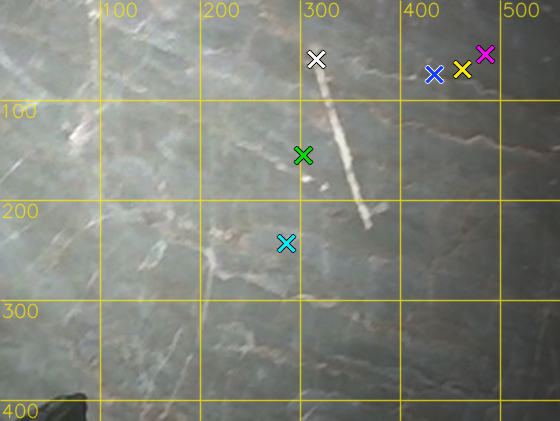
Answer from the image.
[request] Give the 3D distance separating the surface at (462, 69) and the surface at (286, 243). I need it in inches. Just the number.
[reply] 4.0
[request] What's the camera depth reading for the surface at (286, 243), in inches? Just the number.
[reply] 12.6
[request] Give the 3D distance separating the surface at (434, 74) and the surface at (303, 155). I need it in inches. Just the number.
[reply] 2.5
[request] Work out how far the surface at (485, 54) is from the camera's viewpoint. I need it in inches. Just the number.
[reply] 14.2
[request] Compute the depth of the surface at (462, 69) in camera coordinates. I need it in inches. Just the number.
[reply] 14.0
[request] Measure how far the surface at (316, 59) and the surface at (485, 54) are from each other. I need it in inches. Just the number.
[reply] 2.7
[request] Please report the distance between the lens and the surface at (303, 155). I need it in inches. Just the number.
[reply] 13.0
